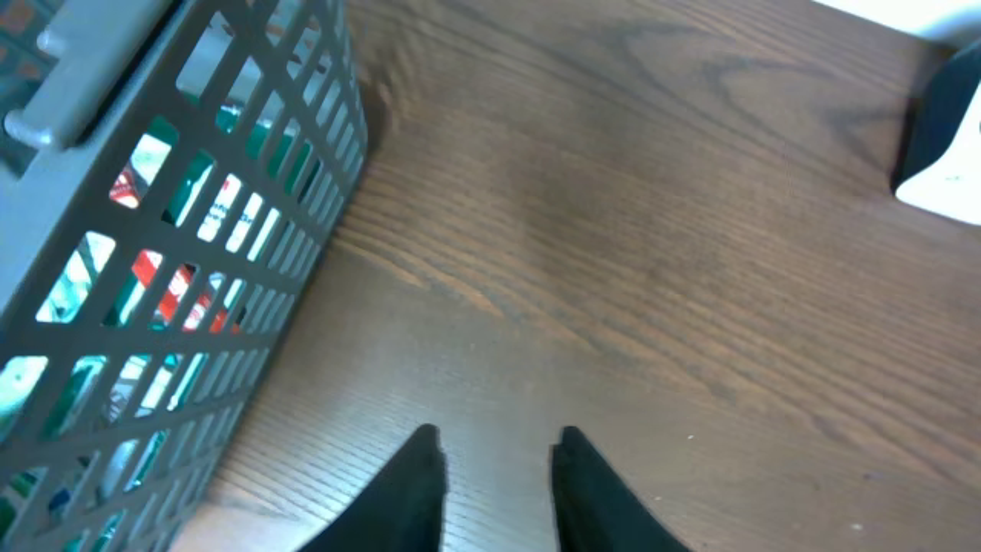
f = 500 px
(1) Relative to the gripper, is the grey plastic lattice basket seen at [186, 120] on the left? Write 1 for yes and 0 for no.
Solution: 1
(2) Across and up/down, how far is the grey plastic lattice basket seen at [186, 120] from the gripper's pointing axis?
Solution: 0.091m left, then 0.049m up.
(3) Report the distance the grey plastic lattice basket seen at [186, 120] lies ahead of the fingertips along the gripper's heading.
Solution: About 0.082m.
